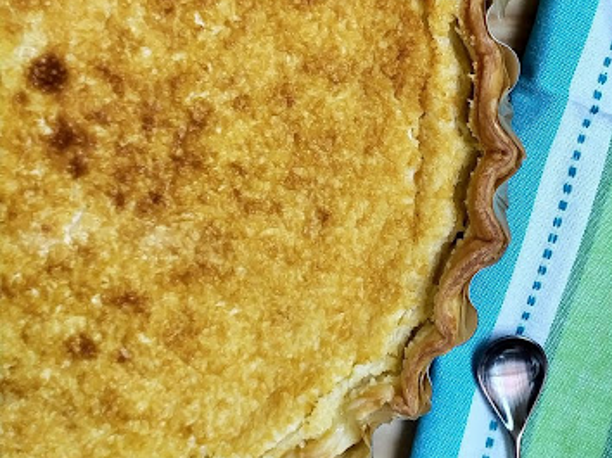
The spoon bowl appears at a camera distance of 492mm.
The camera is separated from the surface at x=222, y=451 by 461mm.
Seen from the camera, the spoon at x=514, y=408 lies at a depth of 491mm.
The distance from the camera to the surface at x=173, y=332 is 458mm.
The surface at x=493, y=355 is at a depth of 491mm.
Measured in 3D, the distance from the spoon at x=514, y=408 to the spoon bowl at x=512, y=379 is 10mm.
